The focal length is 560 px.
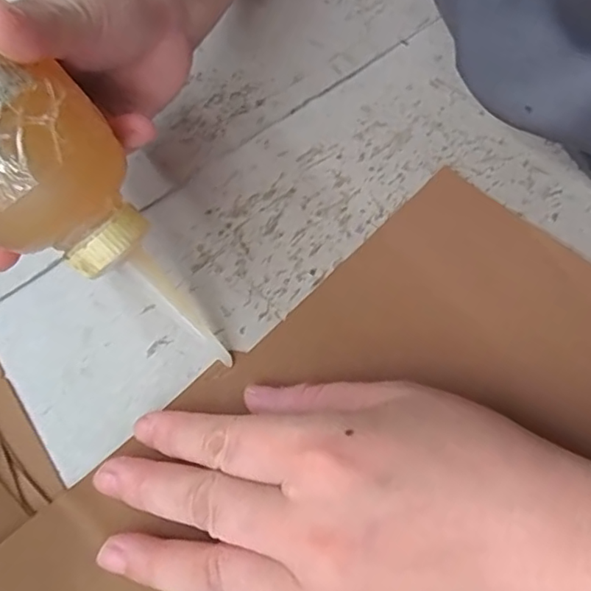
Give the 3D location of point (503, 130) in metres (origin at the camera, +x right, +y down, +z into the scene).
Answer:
(0.107, -0.085, 0.271)

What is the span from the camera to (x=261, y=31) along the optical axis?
32.5 cm

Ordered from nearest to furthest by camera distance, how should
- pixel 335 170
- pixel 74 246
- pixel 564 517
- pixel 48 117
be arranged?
pixel 564 517
pixel 48 117
pixel 74 246
pixel 335 170

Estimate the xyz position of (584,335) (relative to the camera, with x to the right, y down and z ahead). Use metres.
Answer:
(0.121, 0.016, 0.225)

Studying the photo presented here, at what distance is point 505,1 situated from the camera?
201 millimetres

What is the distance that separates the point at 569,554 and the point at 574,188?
0.547 feet

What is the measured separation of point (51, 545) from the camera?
21.5cm

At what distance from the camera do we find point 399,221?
0.256 m

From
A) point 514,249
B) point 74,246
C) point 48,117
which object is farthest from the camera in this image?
point 514,249

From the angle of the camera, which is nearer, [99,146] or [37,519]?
[99,146]

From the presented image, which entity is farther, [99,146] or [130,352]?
[130,352]

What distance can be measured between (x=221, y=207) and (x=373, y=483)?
156mm

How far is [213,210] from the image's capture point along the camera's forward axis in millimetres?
273

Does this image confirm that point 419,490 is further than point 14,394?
No

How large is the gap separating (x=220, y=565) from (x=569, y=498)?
0.109m

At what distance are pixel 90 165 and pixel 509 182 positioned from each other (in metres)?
0.186

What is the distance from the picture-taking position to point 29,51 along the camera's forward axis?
17.6 cm

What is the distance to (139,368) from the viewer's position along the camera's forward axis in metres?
0.245

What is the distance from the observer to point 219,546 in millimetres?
192

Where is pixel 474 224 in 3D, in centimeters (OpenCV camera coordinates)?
(8.4, -3.4, 25.3)

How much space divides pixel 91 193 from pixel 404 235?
133mm

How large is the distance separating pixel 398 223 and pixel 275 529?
142mm

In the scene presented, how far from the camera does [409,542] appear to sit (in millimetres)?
164
